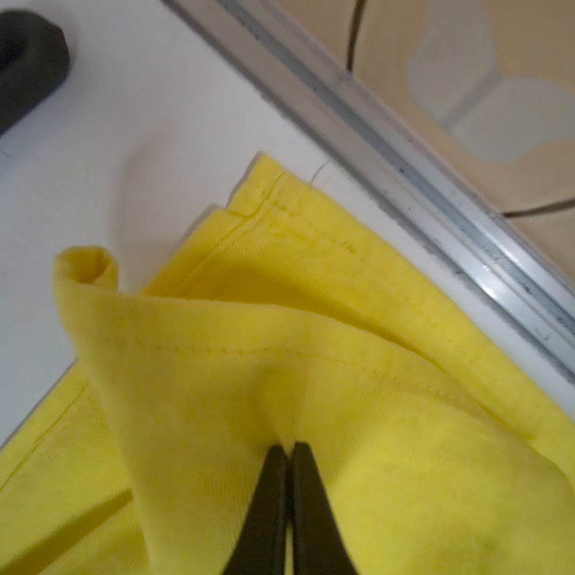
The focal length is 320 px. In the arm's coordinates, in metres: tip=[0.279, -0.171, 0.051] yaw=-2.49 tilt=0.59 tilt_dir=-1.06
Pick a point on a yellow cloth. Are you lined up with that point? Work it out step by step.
Yellow cloth: at (384, 354)
Where the gripper would land: (277, 427)
Error right in the picture ≈ 0.041 m
Error up in the picture ≈ 0.027 m
Picture right, in the arm's axes = (cos(yaw), sin(yaw)) = (cos(-2.49), sin(-2.49)) = (-0.795, -0.606)
Picture up, in the arm's axes = (-sin(yaw), cos(yaw)) = (0.606, -0.795)
Move = error right × picture right + error up × picture up = 0.041 × (-0.795, -0.606) + 0.027 × (0.606, -0.795) = (-0.016, -0.046) m
Target = tip + move = (0.279, -0.171) + (-0.016, -0.046) = (0.263, -0.217) m
Length of the move = √((-0.016)² + (-0.046)²) = 0.049 m
Lined up (within 0.02 m)? 0.049 ≥ 0.02, so no
